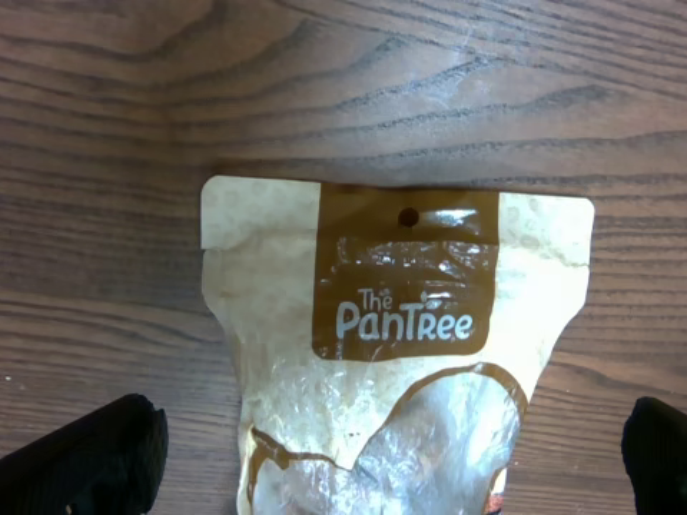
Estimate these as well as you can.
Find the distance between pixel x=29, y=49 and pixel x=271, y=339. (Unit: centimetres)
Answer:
Looks like 13.2 cm.
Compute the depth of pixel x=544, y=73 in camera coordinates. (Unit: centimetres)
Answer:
I'd estimate 17.4 cm.
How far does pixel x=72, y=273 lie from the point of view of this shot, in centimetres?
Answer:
I'd estimate 19.7 cm.
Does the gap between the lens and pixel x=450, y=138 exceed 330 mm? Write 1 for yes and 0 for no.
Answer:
0
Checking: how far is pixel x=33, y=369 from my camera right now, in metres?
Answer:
0.211 m from the camera.
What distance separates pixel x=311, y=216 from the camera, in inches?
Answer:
It's about 6.8 in away.
